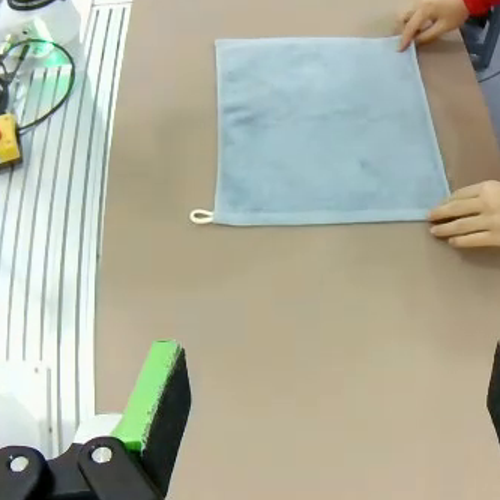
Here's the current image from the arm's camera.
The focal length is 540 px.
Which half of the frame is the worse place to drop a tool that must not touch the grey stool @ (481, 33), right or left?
right
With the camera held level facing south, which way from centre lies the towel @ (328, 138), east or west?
west
